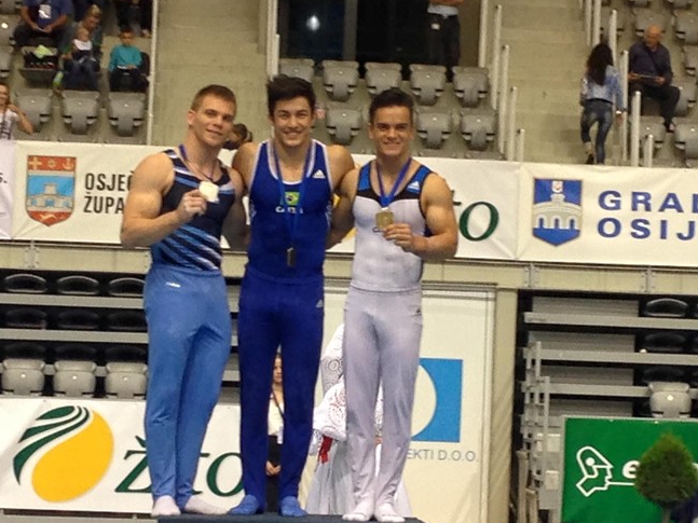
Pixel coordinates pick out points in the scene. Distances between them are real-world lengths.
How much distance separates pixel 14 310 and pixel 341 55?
19.3 feet

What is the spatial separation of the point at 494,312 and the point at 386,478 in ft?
27.5

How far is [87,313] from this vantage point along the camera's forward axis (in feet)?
51.2

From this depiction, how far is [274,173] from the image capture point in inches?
268

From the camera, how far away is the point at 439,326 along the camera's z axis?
1527cm

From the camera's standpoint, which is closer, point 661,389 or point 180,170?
point 180,170

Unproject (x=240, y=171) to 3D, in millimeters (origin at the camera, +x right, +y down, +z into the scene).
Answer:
(-453, -372, 6966)

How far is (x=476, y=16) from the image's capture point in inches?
755

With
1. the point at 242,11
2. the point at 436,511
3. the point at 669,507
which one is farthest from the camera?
the point at 242,11

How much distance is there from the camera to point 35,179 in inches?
576

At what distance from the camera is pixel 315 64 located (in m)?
18.8

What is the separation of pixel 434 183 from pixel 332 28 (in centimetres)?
1307

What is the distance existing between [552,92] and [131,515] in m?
6.32

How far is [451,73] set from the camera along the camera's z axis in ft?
57.7

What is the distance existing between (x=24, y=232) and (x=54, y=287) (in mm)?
1113

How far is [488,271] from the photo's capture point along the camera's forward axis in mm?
15161

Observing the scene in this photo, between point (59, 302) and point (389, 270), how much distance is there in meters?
8.76

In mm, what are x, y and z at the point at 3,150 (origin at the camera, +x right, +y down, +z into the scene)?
(-2995, -964, 14547)

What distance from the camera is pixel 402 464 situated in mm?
7037

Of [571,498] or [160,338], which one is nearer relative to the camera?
[160,338]

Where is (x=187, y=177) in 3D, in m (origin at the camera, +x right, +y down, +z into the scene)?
(-0.66, -0.34, 6.81)

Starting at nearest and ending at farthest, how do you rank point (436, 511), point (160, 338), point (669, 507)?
1. point (160, 338)
2. point (669, 507)
3. point (436, 511)
